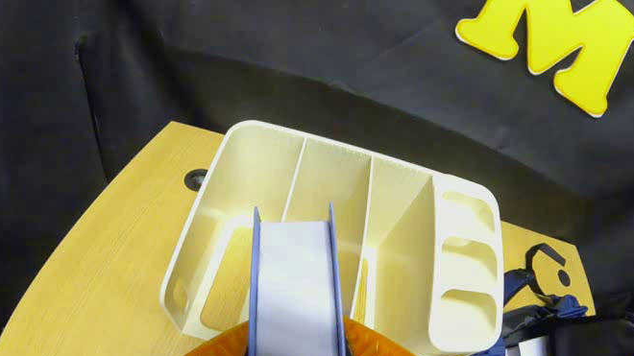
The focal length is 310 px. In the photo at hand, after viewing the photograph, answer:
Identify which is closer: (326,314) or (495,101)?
(326,314)

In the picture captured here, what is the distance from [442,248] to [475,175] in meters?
0.30

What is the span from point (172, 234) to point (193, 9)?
1.382ft

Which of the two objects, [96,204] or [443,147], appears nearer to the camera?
[96,204]

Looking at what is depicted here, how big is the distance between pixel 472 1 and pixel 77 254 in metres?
0.73

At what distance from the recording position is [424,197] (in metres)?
0.35

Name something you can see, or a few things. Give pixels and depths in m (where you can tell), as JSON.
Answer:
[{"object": "tabletop", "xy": [92, 307], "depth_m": 0.264}, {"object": "white bookshelf", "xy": [351, 229]}]

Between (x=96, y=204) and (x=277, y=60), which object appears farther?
(x=277, y=60)

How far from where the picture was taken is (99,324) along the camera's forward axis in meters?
0.25

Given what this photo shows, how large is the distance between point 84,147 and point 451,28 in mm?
826

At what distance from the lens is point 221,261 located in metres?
0.36

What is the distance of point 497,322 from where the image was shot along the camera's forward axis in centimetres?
24.9

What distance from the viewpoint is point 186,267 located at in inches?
10.40

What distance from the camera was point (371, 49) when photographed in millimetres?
443

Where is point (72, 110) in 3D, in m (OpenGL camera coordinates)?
(-0.547, 0.186, -0.507)

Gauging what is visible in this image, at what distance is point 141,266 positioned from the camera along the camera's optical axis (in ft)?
1.09

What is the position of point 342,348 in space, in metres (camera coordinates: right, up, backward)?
(0.011, -0.073, -0.098)

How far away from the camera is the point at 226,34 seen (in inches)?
17.48
